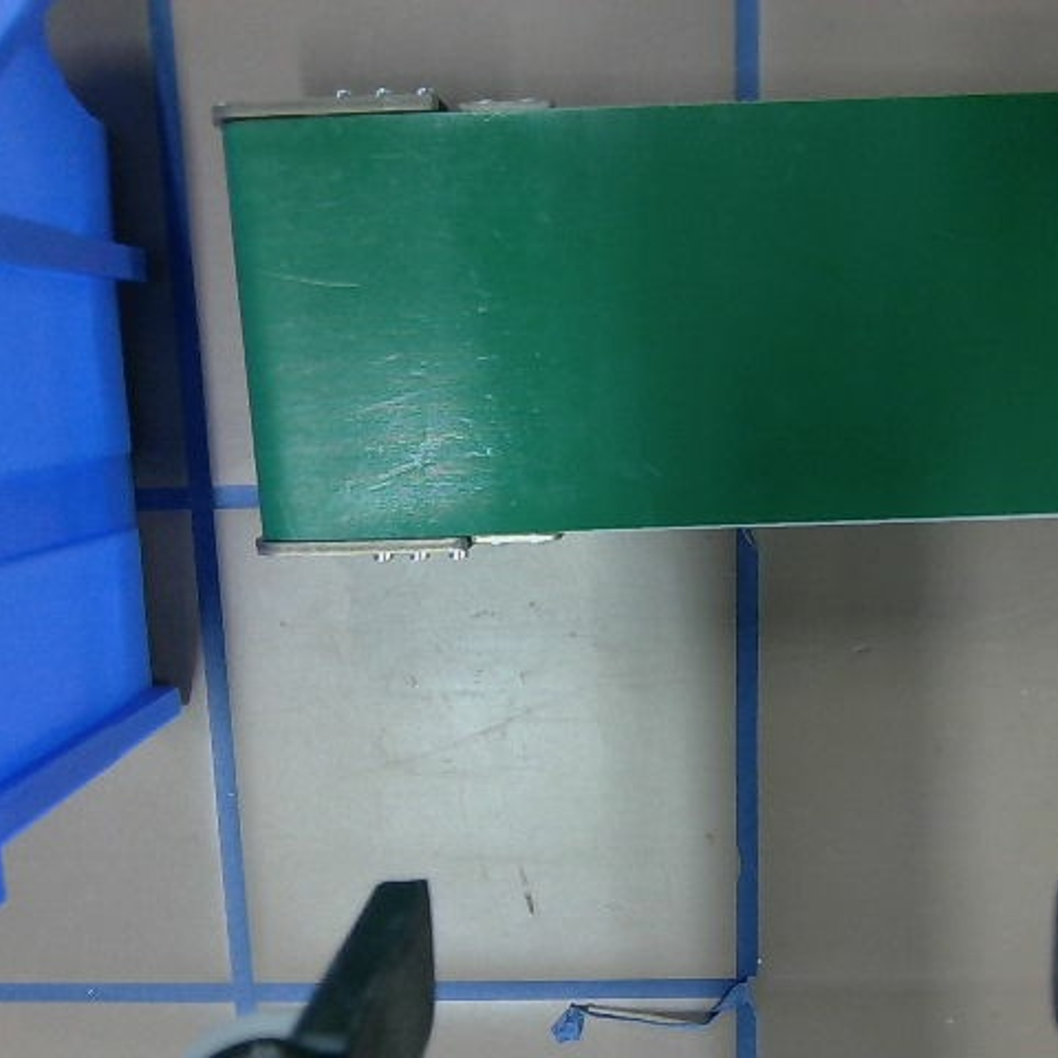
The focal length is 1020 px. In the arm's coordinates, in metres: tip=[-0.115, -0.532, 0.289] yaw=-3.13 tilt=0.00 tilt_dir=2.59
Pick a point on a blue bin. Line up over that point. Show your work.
Blue bin: at (62, 695)
Spot straight below the gripper: (704, 585)
Error right in the image ≈ -0.247 m
Error up in the image ≈ -0.024 m
Image right, in the arm's axes = (cos(yaw), sin(yaw)) = (cos(-3.13), sin(-3.13)) = (-1.000, -0.012)
Image up, in the arm's axes = (-sin(yaw), cos(yaw)) = (0.012, -1.000)
Move = error right × image right + error up × image up = -0.247 × (-1.000, -0.012) + (-0.024) × (0.012, -1.000) = (0.247, 0.027) m
Goal = tip + move = (-0.115, -0.532) + (0.247, 0.027) = (0.132, -0.505) m
Distance to move = √(0.247² + 0.027²) = 0.248 m
Lined up before moving (within 0.02 m)? 0.248 ≥ 0.02, so no
